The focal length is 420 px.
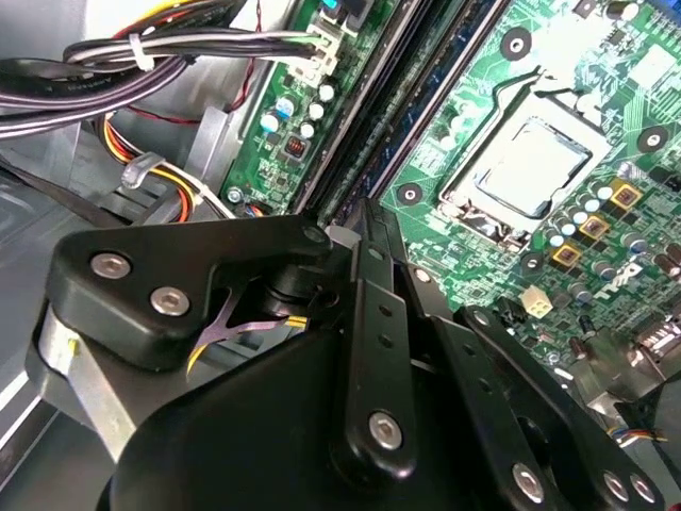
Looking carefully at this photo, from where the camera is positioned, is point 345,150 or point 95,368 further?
point 345,150

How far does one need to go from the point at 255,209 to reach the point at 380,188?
0.207ft

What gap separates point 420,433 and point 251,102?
16.3 centimetres

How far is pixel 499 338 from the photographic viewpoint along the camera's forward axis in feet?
0.39

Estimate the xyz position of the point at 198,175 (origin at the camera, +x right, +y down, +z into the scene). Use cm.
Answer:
(-7.0, -3.8, 20.8)

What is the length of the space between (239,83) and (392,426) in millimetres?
171

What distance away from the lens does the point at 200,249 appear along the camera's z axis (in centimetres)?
9.0

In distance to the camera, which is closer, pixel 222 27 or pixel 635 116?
pixel 222 27

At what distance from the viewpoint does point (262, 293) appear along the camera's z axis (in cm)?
11.3

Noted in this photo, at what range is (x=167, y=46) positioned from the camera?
0.402 feet

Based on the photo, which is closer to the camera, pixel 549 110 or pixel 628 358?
pixel 549 110

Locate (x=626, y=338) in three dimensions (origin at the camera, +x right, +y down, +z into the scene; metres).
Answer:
(0.164, 0.049, 0.238)

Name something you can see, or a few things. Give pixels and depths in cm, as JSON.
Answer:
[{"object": "silver processor socket", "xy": [529, 164], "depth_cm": 18.4}]

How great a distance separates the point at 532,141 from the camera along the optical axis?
7.05 inches

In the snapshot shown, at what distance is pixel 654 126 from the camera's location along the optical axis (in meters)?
0.18

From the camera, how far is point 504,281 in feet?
0.74

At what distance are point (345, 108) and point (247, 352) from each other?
17.9 cm

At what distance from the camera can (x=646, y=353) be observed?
0.23 metres
